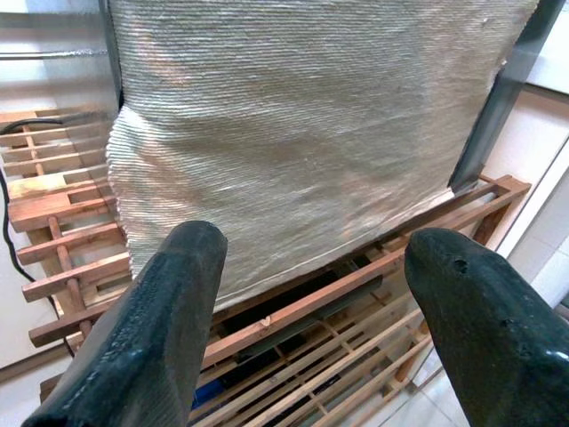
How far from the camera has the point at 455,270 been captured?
7.6 cm

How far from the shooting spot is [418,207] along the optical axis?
0.384 m

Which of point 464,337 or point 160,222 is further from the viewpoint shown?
point 160,222

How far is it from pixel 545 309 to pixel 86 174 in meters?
0.470

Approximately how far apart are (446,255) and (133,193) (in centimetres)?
16.3

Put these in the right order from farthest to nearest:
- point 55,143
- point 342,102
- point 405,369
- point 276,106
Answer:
point 405,369 → point 55,143 → point 342,102 → point 276,106

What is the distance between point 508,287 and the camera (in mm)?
66

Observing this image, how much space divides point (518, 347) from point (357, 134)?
21.0 centimetres

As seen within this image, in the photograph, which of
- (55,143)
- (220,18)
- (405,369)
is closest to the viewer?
(220,18)

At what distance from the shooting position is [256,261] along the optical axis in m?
0.257

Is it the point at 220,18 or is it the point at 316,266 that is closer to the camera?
the point at 220,18

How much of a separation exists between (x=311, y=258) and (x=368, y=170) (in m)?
0.087

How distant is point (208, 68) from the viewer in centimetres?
16.6

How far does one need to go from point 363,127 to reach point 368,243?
0.448ft

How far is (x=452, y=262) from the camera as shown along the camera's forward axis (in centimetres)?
7.8

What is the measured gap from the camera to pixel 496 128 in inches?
16.68

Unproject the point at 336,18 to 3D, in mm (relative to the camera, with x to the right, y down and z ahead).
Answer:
(28, -107, 189)

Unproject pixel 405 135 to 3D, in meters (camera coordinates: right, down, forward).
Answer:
(0.101, -0.066, 0.292)

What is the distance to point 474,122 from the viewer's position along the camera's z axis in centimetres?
36.0

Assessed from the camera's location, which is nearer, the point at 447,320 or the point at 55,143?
the point at 447,320

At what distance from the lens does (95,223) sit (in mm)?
388

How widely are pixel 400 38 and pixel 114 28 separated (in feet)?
0.559

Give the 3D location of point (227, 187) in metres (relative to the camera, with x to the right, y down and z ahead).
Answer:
(-0.034, -0.016, 0.207)
